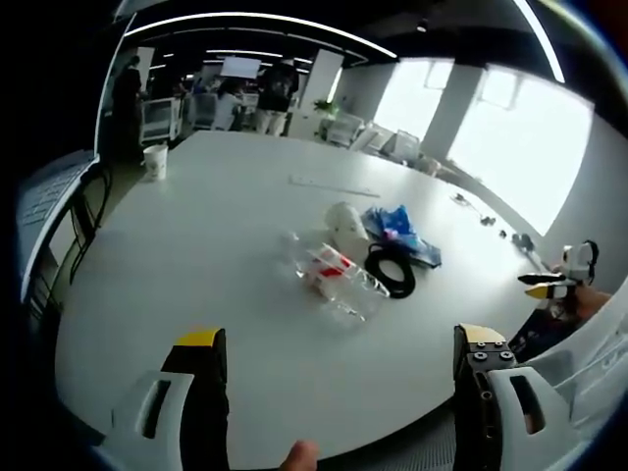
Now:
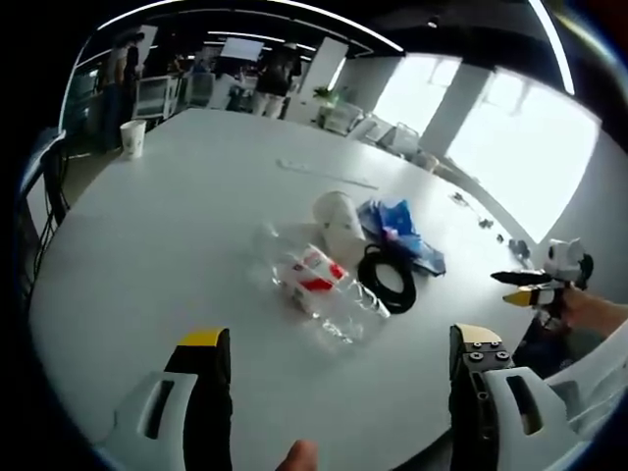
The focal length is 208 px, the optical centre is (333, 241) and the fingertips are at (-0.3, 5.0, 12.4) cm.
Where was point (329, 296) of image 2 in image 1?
[341, 280]
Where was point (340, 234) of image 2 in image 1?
[347, 235]
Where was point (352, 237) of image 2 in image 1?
[357, 238]
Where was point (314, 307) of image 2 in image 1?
[331, 292]
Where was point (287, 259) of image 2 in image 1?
[307, 256]
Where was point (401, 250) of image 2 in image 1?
[401, 247]
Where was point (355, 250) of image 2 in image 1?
[361, 248]
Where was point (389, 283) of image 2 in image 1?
[391, 274]
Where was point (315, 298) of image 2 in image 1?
[331, 284]
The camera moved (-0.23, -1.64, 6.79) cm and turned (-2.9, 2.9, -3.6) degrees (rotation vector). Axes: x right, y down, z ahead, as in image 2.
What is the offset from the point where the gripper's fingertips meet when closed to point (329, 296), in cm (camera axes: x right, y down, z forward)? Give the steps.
Match in image 1: (341, 280)
Lens distortion: small
Corrected for the turn = (341, 280) rotated by (2.9, -2.9, 3.6) degrees = (328, 269)
Shift in y = 269 - 296 = -27 px
Pixels from centre = 269 - 241 = 28 px
Depth = (focal length × move down - pixels from centre × move ahead) / shift = (208 × (-1.64) - 28 × 6.79) / (-27) = (-341.12 - 190.12) / (-27) = -531.24 / (-27) = 19.7 cm
Right of the camera = (x - centre x) × depth / focal length = (329 - 333) × 19.7 / 208 = -0.4 cm
Down from the camera = (y - centre y) × depth / focal length = (296 - 241) × 19.7 / 208 = 5.2 cm
From the fingertips = (right, down, depth) - fingertips = (-0.4, 5.2, 19.7) - (-0.3, 5.0, 12.4) = (-0.1, 0.2, 7.3) cm
Between the fingers? no
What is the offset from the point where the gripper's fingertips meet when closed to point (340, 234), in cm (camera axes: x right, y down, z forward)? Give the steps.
Match in image 1: (347, 235)
Lens distortion: small
Corrected for the turn = (347, 235) rotated by (2.9, -2.9, 3.6) degrees = (337, 225)
Shift in y = 225 - 234 = -9 px, too small to triangulate
Estimated depth ≈ 27.7 cm
Right of the camera = (x - centre x) × depth / focal length = (340 - 333) × 27.7 / 208 = 0.9 cm
Down from the camera = (y - centre y) × depth / focal length = (234 - 241) × 27.7 / 208 = -0.9 cm
From the fingertips = (right, down, depth) - fingertips = (0.9, -0.9, 27.7) - (-0.3, 5.0, 12.4) = (1.2, -5.9, 15.3) cm
Between the fingers? no
